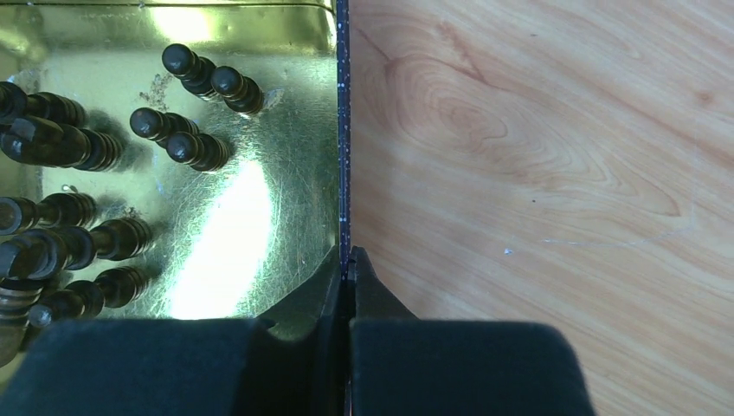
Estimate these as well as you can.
- Checking: how far is the spot at (x=65, y=67) from my camera right now? (in mm)
- around 173 millimetres
- At what distance from the camera does the spot at (x=100, y=226) appear? (in mm)
- around 165 millimetres
- Quick one: depth of the spot at (x=657, y=106)? (in mm)
- around 169 millimetres
- Give the depth of the spot at (x=318, y=217) relative to the camera. (in mm)
- around 173 millimetres
